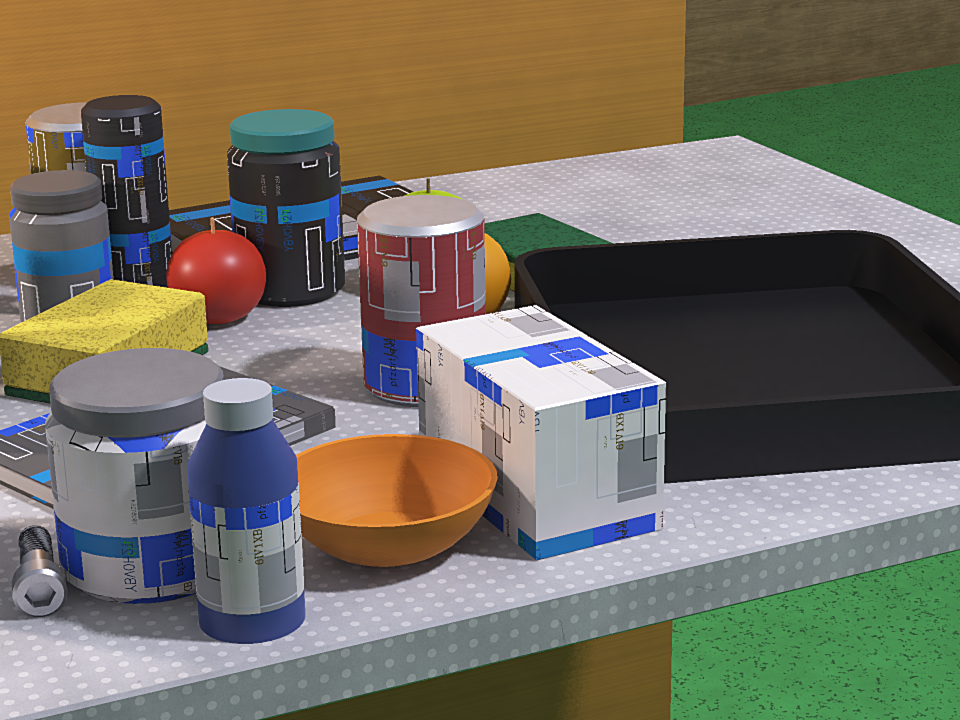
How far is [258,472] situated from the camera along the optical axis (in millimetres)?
835

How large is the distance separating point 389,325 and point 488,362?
0.154m

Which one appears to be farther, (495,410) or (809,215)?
(809,215)

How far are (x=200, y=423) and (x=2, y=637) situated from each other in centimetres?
13.1

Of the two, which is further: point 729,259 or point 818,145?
point 818,145

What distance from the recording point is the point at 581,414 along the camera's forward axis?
917mm

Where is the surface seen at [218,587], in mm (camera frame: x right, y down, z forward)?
(-116, 101, 853)

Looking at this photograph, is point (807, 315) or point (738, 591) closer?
point (738, 591)

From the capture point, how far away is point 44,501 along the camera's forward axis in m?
1.004

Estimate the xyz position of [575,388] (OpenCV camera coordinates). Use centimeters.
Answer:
(4.6, 1.4, 92.7)

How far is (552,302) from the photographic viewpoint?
127.8cm

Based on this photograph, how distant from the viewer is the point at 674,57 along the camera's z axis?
5.893ft

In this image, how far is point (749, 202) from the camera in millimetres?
1511

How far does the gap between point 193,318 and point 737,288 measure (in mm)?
368

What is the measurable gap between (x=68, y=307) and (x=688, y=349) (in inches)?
15.14

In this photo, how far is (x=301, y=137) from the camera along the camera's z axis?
4.109 ft

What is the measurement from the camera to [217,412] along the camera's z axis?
83.3 cm
